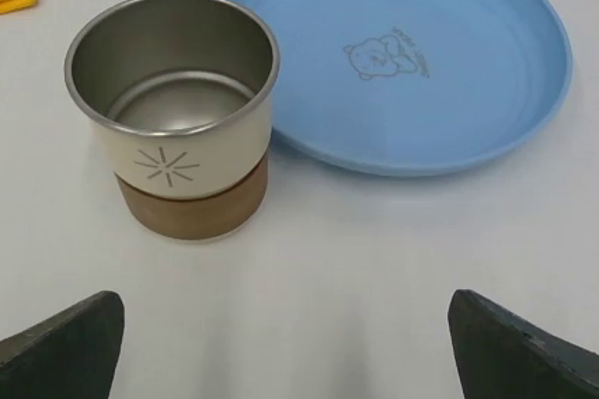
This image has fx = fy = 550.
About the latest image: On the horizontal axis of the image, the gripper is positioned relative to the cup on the right.
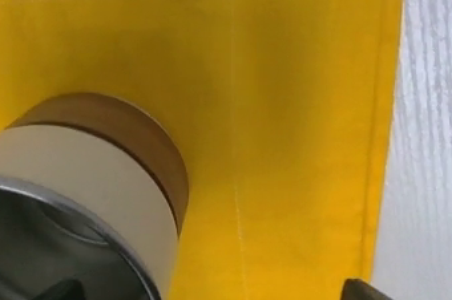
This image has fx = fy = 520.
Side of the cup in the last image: left.
